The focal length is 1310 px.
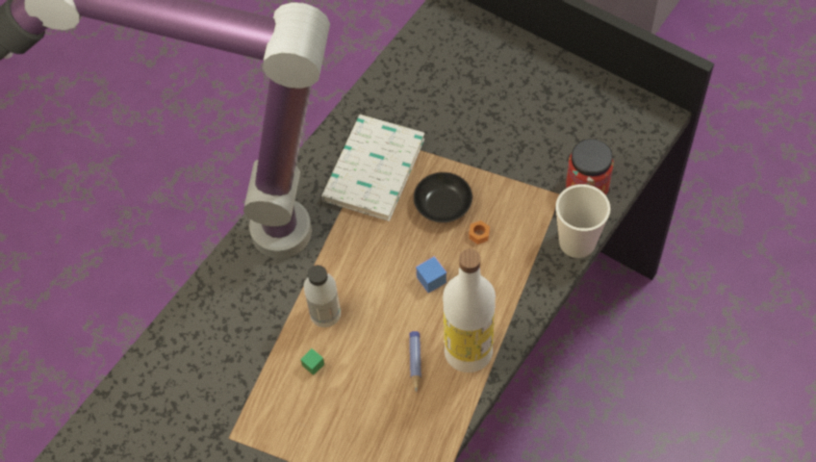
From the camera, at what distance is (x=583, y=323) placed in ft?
9.058

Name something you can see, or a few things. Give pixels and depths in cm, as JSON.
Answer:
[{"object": "cup", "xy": [582, 215], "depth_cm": 214.1}, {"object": "nut", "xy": [479, 226], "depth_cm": 216.7}]

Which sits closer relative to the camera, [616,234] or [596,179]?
[596,179]

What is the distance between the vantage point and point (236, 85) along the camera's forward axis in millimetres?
3108

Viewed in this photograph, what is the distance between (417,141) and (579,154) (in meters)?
0.290

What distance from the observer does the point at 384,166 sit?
7.296 ft

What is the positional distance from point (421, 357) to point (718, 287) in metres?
0.976

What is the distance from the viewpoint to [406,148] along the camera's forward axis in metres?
2.240

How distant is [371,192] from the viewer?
2.198 metres

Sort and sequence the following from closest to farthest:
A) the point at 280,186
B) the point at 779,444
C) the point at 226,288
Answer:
the point at 280,186
the point at 226,288
the point at 779,444

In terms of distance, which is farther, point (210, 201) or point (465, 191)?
point (210, 201)

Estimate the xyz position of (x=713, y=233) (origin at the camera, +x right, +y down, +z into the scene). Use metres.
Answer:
(0.669, 0.005, 2.860)

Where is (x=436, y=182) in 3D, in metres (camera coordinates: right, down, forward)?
(0.048, -0.082, 2.213)

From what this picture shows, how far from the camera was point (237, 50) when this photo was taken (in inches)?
68.64

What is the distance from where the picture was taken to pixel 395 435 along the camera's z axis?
199.8 cm

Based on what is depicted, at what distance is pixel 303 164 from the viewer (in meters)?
2.255

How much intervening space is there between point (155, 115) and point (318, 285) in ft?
4.023

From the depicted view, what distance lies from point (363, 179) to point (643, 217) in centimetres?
69.6
